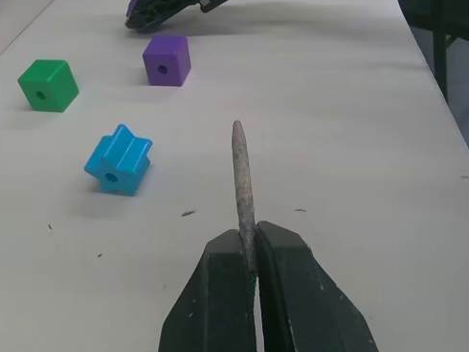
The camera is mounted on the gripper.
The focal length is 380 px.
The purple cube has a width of 3.2cm.
